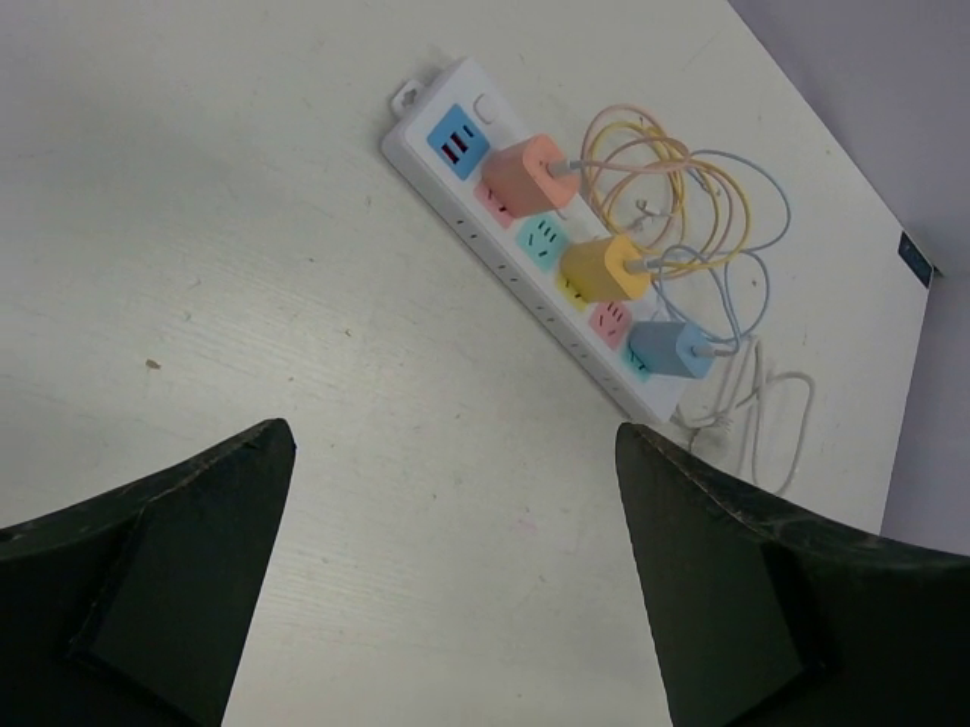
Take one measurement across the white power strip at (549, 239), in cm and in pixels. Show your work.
Actual size ≈ 8.3 cm
Opposite edges: (501, 282), (588, 206)
Apparent size = √((588 - 501)² + (282 - 206)²) = 116 px
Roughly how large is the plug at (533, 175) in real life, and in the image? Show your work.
Actual size ≈ 4.6 cm
Opposite edges: (501, 199), (564, 155)
Apparent size = √((564 - 501)² + (199 - 155)²) = 77 px
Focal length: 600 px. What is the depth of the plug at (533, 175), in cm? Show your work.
Distance from the camera = focal length · actual size / apparent size = 600 · 4.6 / 77 = 35.8 cm
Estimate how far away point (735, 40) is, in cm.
55.6
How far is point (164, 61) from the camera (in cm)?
30.0
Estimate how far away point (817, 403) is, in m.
0.66
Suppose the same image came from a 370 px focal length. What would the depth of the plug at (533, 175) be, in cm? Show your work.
Distance from the camera = focal length · actual size / apparent size = 370 · 4.6 / 77 = 22.1 cm
